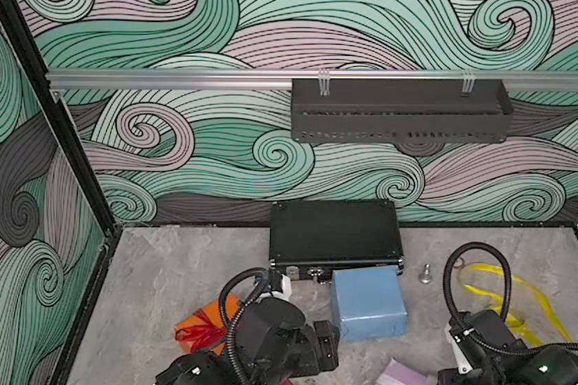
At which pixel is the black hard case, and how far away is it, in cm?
(309, 238), 116.2 cm
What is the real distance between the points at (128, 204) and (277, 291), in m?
0.740
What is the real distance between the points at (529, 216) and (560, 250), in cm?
12.5
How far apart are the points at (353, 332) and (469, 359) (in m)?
0.364
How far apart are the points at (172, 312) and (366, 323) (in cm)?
41.8
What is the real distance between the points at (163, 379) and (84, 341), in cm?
60.6
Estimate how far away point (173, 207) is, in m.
1.248
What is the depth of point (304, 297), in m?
1.105
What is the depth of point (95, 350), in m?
1.009
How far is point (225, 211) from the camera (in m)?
1.241
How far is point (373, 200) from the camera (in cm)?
122.9
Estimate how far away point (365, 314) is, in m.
0.970
